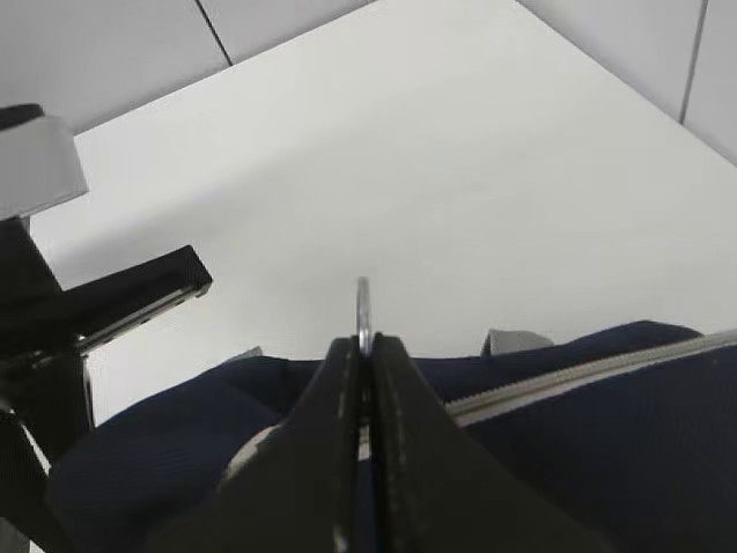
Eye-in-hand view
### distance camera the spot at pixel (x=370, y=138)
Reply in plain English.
In camera coordinates, the spot at pixel (x=370, y=138) has a depth of 57 cm.

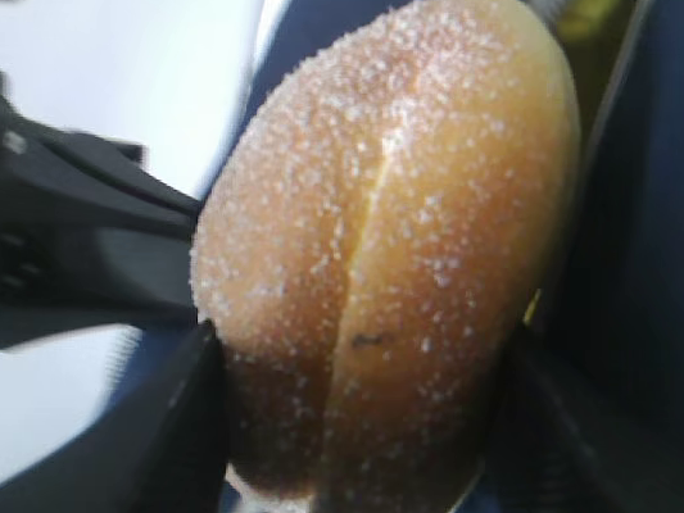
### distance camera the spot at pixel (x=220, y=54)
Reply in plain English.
In camera coordinates, the spot at pixel (x=220, y=54) has a depth of 64 cm.

